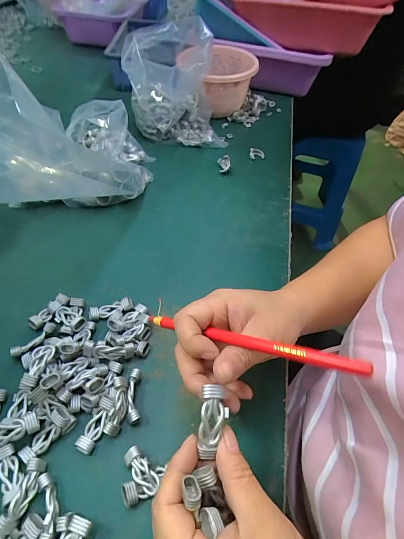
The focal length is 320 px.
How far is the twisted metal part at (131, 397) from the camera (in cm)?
28.1
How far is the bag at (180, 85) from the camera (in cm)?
50.8
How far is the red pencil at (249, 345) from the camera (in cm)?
22.4
